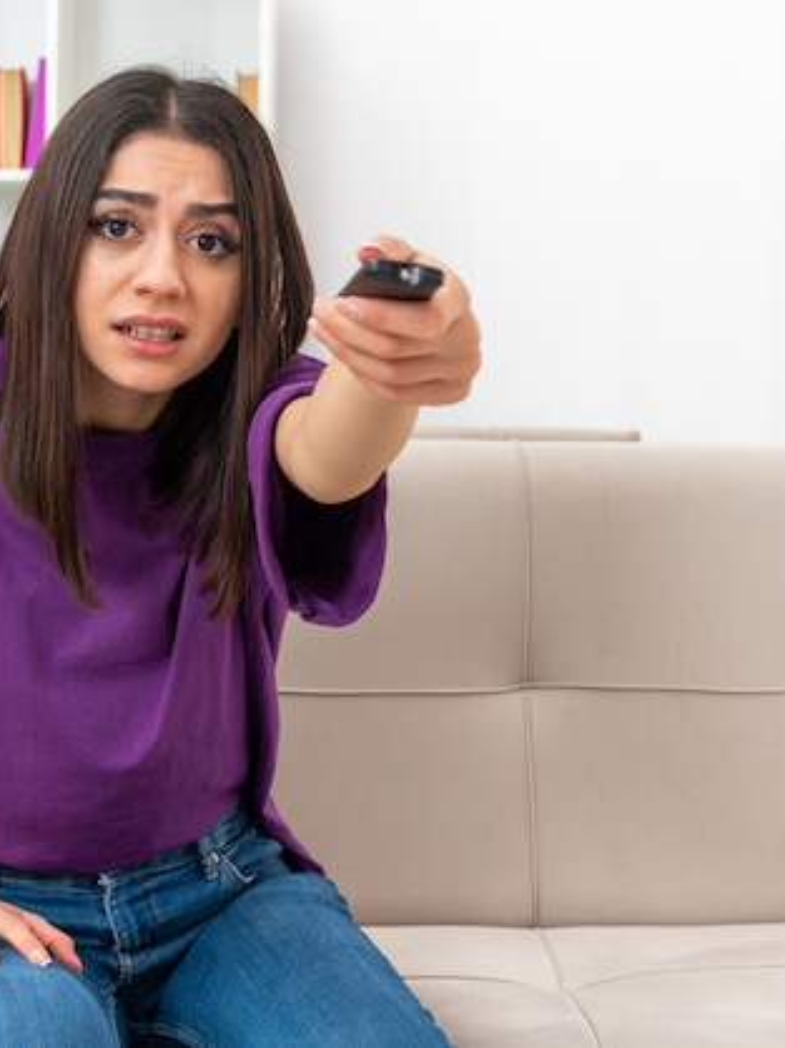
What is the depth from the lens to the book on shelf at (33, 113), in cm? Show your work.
Edges: (39, 58), (33, 165)
Real span across the line of sight ≈ 19.5 cm
Span in the image = √((39 − 33)² + (165 − 58)²) = 107 px
Focal length ≈ 1690 px
Depth = focal length × real span ÷ span in the image = 1690 × 19.5 ÷ 107 = 308.0 cm
